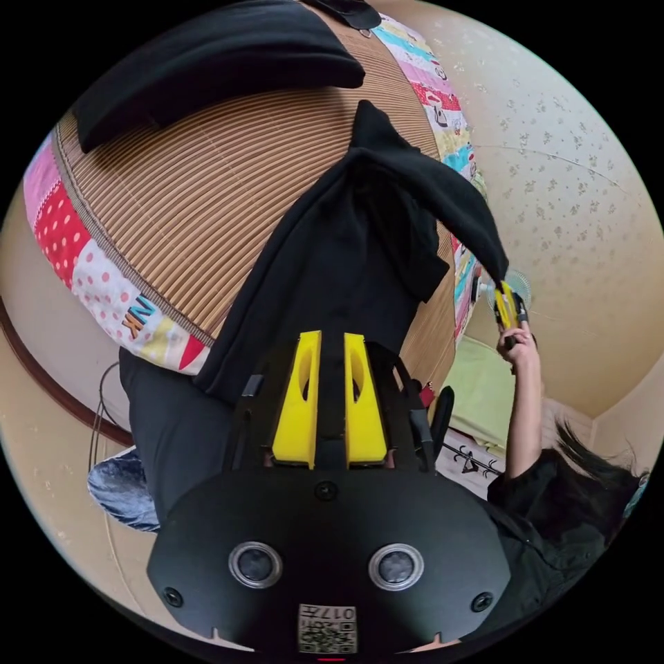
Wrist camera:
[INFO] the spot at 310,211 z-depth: 238 mm
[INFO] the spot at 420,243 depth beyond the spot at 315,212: 218 mm
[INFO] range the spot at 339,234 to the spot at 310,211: 73 mm
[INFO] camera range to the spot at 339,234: 298 mm
